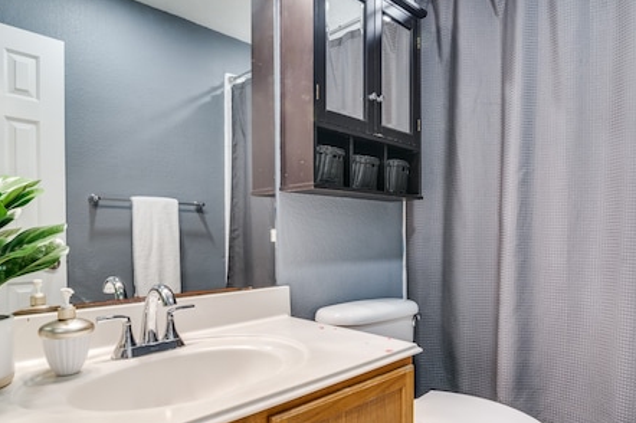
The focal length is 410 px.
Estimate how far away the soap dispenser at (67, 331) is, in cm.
79.1
